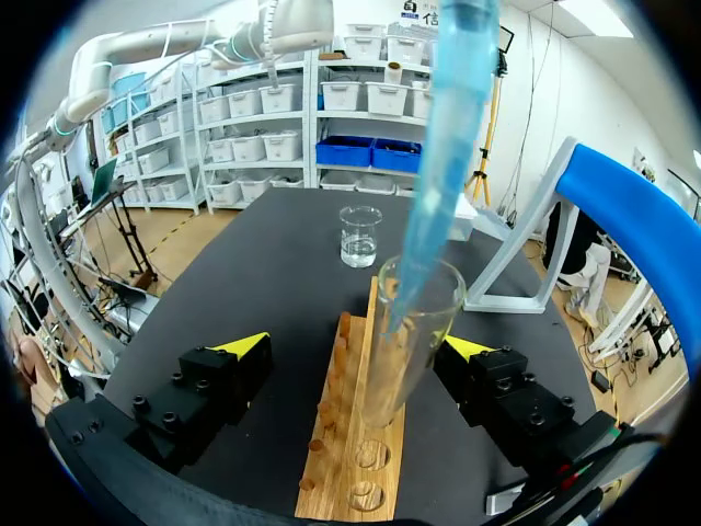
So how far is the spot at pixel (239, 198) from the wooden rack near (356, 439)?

237.5 cm.

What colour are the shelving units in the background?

The shelving units are white.

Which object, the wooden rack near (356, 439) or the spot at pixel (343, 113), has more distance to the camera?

The spot at pixel (343, 113).

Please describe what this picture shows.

The picture shows a robotic gripper over a dark table that holds a rack with a clear tube-like vessel and a beaker of clear liquid, in a room with a white robotic arm and shelves of storage bins.

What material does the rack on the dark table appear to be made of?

Light brown wood

